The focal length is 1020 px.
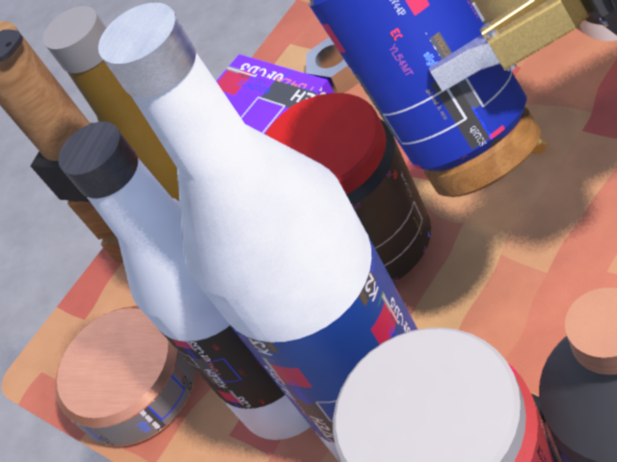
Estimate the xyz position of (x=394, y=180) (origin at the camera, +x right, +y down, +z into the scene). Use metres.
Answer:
(0.049, -0.029, 0.583)

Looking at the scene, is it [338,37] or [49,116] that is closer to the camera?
[338,37]

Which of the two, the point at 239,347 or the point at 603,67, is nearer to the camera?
the point at 239,347

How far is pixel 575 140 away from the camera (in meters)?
0.65

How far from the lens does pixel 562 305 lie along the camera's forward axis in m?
0.58

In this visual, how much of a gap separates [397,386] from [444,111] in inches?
4.78

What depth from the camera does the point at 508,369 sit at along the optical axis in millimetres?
401

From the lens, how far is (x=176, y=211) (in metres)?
0.48

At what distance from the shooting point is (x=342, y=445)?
407 mm

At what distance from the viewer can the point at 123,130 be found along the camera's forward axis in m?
0.54

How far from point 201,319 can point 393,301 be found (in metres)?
0.10

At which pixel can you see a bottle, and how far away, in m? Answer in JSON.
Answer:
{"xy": [259, 223], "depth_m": 0.405}

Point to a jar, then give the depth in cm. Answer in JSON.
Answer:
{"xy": [413, 104], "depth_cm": 44.6}

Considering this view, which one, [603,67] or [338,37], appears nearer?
[338,37]

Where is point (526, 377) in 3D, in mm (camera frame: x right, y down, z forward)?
(121, 81, 563)

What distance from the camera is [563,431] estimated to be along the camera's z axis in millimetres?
407

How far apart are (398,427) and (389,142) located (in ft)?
0.73

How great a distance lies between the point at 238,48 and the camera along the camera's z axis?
1920 mm

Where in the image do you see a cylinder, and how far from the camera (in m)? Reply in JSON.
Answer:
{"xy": [27, 93], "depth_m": 0.613}

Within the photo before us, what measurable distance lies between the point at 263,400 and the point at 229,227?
182 millimetres
